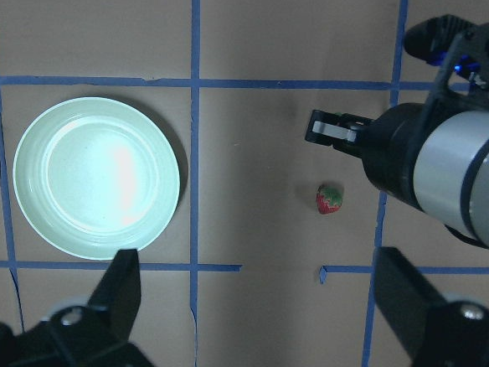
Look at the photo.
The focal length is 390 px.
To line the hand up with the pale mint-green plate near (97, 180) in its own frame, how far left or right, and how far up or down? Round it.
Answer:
7 inches left, 2 inches down.
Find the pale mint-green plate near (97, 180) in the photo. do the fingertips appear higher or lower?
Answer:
Lower.
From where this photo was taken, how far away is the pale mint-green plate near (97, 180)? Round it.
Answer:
~19 inches.
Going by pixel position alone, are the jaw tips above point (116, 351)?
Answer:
Yes.
